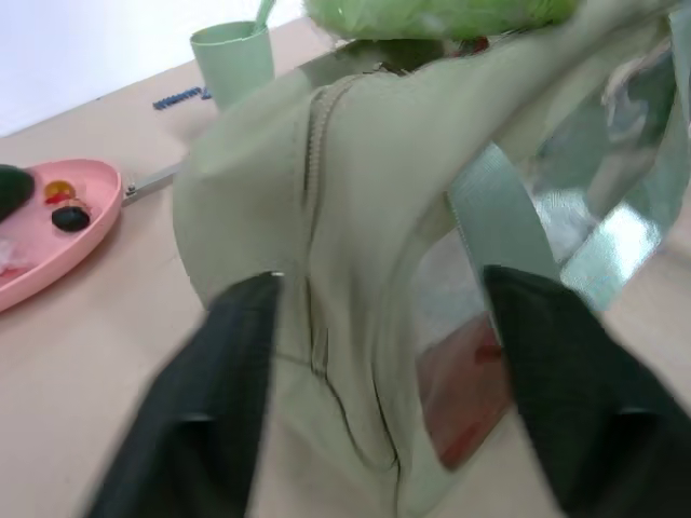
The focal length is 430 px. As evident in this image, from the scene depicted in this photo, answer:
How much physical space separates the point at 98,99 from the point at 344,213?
2.082ft

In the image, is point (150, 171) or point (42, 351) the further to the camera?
point (150, 171)

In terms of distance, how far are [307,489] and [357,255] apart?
0.358ft

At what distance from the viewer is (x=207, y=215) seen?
131 millimetres

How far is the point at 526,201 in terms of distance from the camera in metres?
0.114

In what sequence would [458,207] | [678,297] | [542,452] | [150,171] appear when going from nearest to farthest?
[542,452]
[458,207]
[678,297]
[150,171]

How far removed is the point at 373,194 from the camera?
103mm

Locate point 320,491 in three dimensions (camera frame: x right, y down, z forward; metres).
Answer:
(-0.010, 0.090, 0.164)

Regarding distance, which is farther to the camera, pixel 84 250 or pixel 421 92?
pixel 84 250

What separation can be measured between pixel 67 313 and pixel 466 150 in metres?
0.286

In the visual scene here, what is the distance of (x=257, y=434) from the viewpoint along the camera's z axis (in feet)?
0.252

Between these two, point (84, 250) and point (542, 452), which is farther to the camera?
point (84, 250)

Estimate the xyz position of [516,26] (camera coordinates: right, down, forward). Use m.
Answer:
(0.043, -0.059, 0.106)

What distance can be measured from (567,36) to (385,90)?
0.049 m

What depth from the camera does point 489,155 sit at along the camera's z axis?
105mm

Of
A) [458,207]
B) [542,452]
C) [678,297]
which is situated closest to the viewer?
[542,452]

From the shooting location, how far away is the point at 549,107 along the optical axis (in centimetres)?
12.0

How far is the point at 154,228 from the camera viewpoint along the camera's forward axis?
1.137ft

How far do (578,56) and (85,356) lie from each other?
0.284 metres

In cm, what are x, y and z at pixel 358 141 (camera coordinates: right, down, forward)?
(0.3, -3.0, 10.7)

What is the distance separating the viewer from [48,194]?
0.359 m

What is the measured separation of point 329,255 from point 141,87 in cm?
62.9

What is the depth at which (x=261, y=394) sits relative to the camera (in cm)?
7.8
